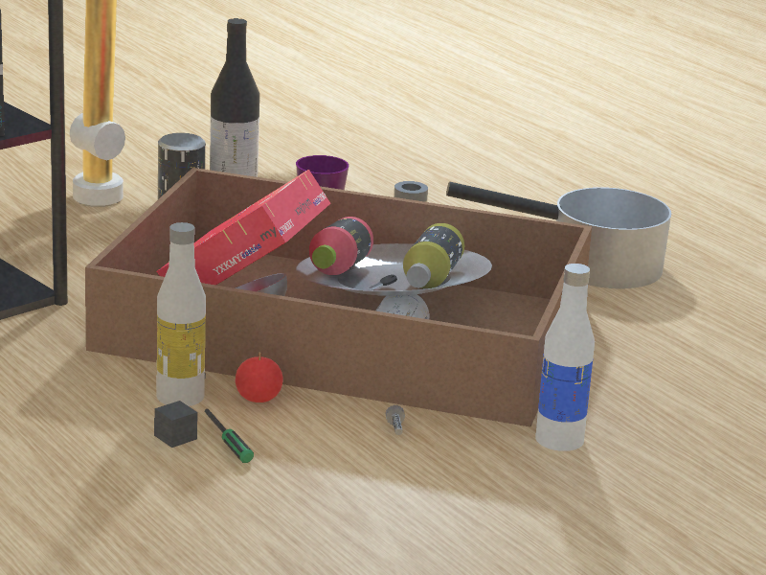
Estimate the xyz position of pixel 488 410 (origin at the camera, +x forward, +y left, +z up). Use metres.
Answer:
(2.383, -0.133, -0.155)

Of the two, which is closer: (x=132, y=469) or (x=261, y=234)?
(x=132, y=469)

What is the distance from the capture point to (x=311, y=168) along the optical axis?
2.970 meters

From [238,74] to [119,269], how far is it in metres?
0.550

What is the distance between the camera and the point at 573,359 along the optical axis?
2273 millimetres

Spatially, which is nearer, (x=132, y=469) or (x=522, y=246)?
(x=132, y=469)

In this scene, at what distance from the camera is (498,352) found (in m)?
2.348

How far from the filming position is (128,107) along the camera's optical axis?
134.43 inches

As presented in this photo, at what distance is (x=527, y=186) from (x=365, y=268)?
0.576 meters

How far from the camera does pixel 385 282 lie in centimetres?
255.0

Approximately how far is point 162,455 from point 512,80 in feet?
5.339

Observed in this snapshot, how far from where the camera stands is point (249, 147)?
2.940 metres

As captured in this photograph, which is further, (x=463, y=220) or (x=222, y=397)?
(x=463, y=220)

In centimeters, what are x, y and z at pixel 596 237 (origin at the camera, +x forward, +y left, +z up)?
(275.9, -31.0, 7.3)

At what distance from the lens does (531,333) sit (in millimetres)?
2621

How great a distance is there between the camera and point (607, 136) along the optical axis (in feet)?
11.187

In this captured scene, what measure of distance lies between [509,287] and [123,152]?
2.644 feet

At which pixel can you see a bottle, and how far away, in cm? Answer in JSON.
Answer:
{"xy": [433, 256], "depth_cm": 251.9}
